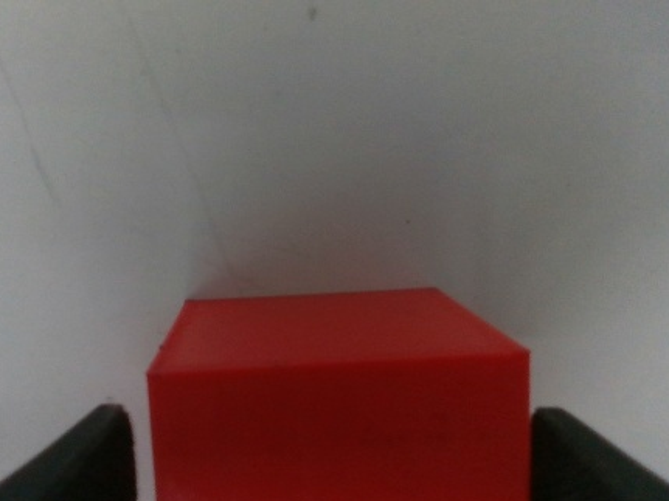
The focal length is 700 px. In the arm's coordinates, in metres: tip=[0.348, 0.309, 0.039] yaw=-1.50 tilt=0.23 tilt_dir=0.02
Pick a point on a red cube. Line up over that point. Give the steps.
Red cube: pixel (340, 400)
Going straight down, the gripper lands at: (326, 464)
Offset right in the image ~ 0.000 m
Offset up in the image ~ 0.018 m
Image right, in the arm's axes = (cos(yaw), sin(yaw)) = (cos(-1.50), sin(-1.50)) = (0.071, -0.997)
Image up, in the arm's axes = (-sin(yaw), cos(yaw)) = (0.997, 0.071)
Move = offset right * image right + offset up * image up = 0.000 * (0.071, -0.997) + 0.018 * (0.997, 0.071) = (0.018, 0.001) m
Goal = tip + move = (0.348, 0.309) + (0.018, 0.001) = (0.366, 0.310) m
Distance to move = sqrt(0.018**2 + 0.001**2) = 0.018 m
Lined up already (within 0.02 m)? 0.018 < 0.02, so yes
